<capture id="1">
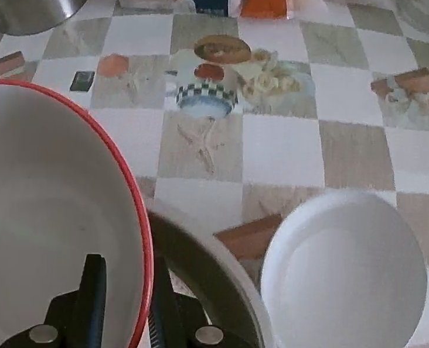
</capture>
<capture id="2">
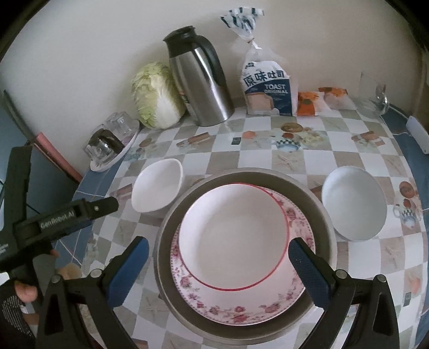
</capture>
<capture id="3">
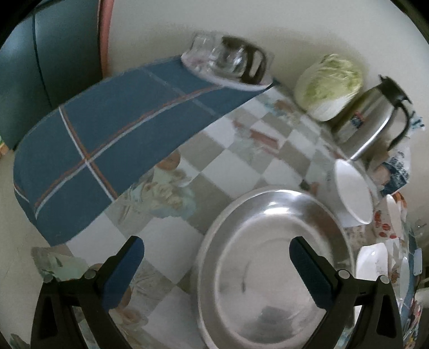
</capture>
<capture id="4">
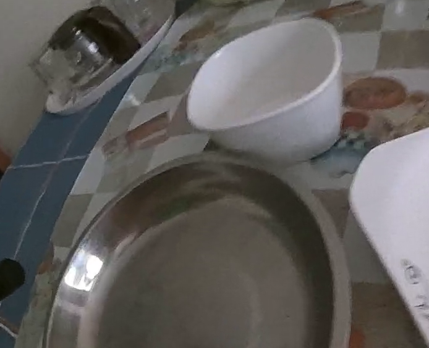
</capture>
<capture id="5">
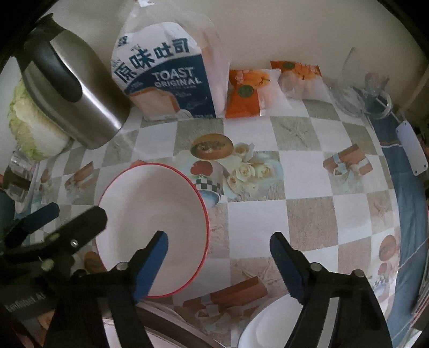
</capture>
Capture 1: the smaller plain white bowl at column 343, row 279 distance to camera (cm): 22.6
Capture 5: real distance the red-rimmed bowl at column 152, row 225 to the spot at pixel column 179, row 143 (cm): 11.1
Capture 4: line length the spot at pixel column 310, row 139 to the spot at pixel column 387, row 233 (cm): 9.0
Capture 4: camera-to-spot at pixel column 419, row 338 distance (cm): 15.6
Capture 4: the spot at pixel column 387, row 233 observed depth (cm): 17.8
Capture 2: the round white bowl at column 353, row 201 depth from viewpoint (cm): 18.9
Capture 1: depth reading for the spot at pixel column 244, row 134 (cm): 29.5
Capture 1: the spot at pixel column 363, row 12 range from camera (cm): 36.7
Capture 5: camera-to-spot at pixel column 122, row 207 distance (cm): 14.8
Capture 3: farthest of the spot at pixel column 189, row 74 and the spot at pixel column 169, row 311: spot at pixel column 189, row 74
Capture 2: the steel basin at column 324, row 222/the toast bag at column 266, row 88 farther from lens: toast bag
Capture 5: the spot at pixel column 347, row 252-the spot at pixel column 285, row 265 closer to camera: spot at pixel column 285, row 265
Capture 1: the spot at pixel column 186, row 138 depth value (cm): 29.2
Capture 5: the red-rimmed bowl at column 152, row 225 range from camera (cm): 18.3
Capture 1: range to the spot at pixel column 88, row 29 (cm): 34.3
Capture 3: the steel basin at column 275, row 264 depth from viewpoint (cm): 18.1
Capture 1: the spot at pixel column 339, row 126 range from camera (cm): 30.2
